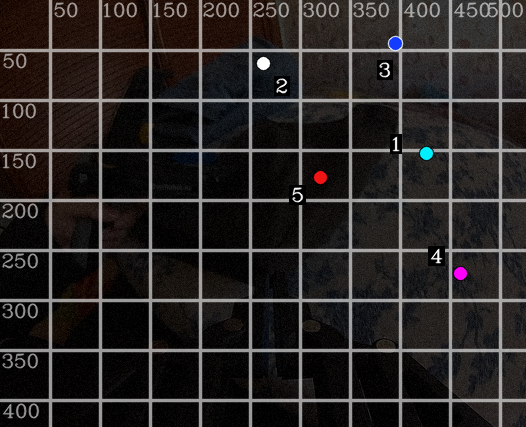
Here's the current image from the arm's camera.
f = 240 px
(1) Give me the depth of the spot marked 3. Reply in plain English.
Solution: That's 134.6 centimetres.
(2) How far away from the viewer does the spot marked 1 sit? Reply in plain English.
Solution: 26.1 centimetres or so.
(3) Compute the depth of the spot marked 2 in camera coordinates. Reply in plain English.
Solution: 37.7 centimetres.
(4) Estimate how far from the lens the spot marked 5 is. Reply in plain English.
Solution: Close to 21.4 centimetres.
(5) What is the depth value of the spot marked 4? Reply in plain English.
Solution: The camera is 13.7 centimetres from the spot marked 4.
